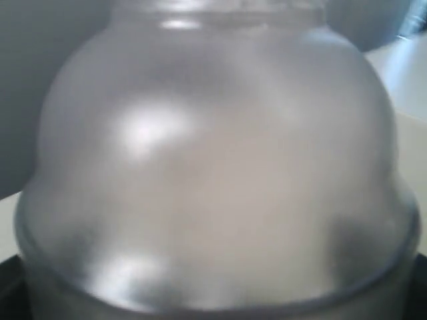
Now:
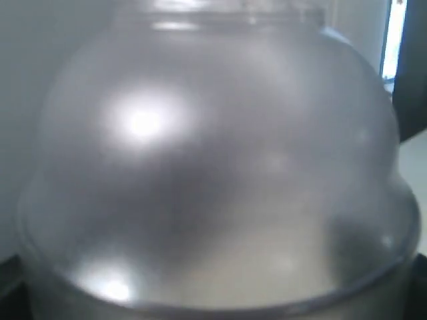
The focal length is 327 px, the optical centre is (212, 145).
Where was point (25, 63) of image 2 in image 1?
out of view
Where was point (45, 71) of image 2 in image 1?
out of view
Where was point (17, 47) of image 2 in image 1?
out of view
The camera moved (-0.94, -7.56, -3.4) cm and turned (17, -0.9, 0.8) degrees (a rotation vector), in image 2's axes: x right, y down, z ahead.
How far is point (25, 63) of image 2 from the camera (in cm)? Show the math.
Match in image 1: out of view, so can't triangulate
Depth ~ 68.2 cm
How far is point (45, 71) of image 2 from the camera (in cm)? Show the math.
Match in image 1: out of view, so can't triangulate
Depth ~ 70.8 cm
